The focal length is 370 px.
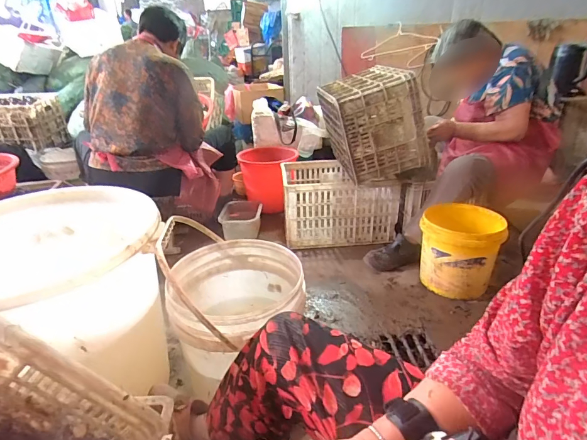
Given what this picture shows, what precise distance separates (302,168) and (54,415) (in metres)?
1.522

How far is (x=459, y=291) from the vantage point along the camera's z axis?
1281mm

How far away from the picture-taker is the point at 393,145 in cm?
137.9

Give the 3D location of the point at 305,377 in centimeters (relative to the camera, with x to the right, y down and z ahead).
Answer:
(1.7, 22.7, 53.1)

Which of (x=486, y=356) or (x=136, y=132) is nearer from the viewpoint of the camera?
(x=486, y=356)

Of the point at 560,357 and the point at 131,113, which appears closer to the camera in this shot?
the point at 560,357

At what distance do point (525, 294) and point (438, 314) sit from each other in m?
1.005

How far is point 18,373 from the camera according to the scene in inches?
19.32

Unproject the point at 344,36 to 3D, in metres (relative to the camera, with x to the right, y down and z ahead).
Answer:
(0.283, -1.028, 2.063)

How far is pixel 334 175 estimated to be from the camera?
6.212 ft

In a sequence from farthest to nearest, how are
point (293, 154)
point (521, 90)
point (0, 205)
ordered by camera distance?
point (293, 154) > point (521, 90) > point (0, 205)

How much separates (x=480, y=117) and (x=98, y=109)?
1.518 metres

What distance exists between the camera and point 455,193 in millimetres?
1434

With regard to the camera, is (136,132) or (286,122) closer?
(136,132)

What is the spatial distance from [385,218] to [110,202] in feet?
3.846

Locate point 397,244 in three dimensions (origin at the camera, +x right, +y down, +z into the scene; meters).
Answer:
(0.415, 0.099, 1.472)

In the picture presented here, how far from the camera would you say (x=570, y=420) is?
22.0 centimetres

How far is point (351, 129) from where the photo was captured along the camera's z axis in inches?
52.97

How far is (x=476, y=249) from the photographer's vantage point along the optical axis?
3.845 ft

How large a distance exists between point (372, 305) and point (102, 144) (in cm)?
122.5

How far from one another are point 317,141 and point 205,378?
1604 mm

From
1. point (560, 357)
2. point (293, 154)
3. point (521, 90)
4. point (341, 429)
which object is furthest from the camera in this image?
point (293, 154)

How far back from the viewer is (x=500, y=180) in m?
1.450
